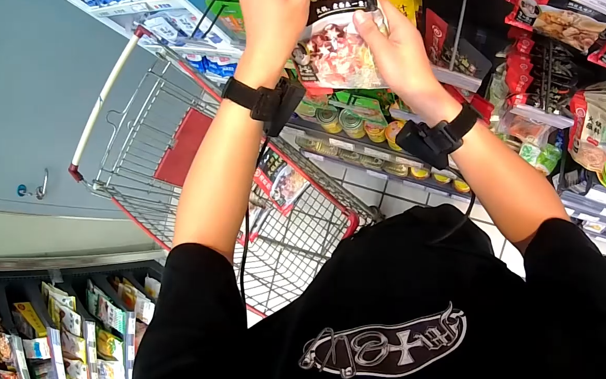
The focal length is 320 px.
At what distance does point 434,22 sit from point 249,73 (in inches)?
16.16

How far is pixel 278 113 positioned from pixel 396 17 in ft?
0.568

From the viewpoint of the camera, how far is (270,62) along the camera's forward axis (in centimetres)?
30.4

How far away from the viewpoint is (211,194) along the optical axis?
33.3 cm

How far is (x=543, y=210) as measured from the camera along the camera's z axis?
0.278m

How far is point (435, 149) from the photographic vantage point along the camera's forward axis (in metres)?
0.343

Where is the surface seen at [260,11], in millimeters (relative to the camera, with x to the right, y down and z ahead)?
(-48, -169, 275)

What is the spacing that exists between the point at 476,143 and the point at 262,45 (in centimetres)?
24.6

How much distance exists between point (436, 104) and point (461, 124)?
0.035m

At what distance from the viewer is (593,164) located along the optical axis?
46.1 centimetres

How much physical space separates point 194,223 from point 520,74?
0.542 meters

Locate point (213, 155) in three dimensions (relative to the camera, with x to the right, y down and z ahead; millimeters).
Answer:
(-96, -35, 332)

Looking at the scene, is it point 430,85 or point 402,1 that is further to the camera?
point 402,1

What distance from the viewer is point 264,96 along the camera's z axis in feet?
1.053

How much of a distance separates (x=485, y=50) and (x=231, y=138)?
752 mm

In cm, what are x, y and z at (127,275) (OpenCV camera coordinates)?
(-103.1, 49.6, 160.8)

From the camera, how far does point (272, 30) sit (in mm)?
285

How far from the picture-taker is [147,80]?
0.809m

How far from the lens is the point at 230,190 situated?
34.1 centimetres
